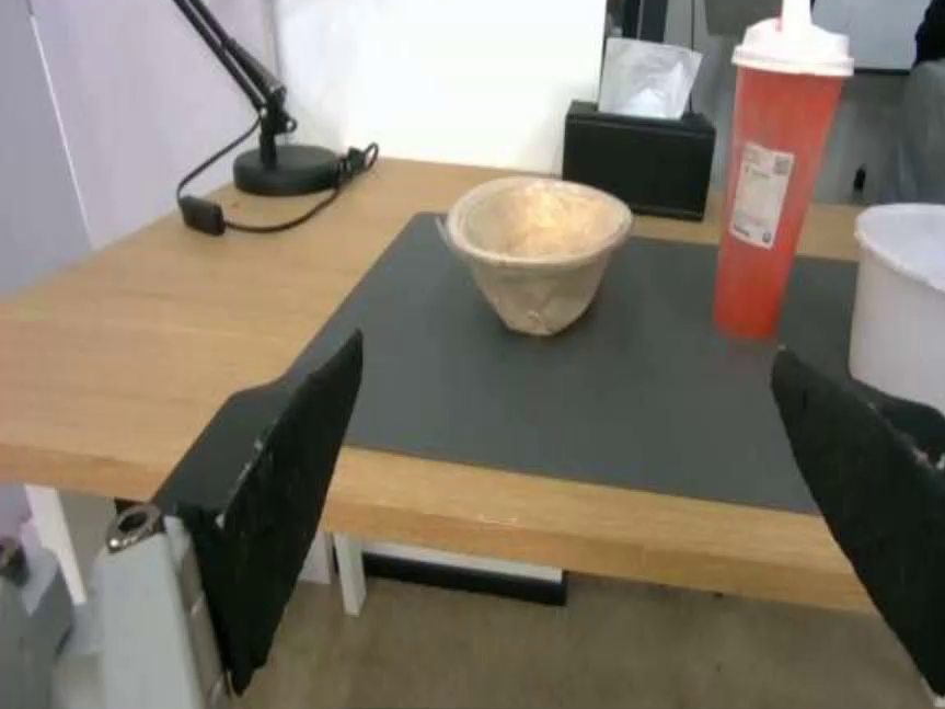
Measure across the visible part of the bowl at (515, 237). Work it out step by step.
Physical size: about 13.2 cm
Edges: (454, 205), (599, 282)
Size in pixels = sqrt((599 - 454)^2 + (282 - 205)^2) = 164 px
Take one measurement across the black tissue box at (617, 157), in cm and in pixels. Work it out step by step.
Physical size: about 19.4 cm
Edges: (564, 152), (709, 167)
Size in pixels = sqrt((709 - 564)^2 + (167 - 152)^2) = 146 px
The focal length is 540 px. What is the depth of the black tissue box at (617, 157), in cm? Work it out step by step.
Depth = focal length * physical size / size in pixels = 540 * 19.4 / 146 = 71.8 cm
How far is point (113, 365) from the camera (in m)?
0.39
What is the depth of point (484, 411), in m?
0.37
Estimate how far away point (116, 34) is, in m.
0.86
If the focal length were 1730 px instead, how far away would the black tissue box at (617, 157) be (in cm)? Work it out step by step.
Depth = focal length * physical size / size in pixels = 1730 * 19.4 / 146 = 229.9 cm
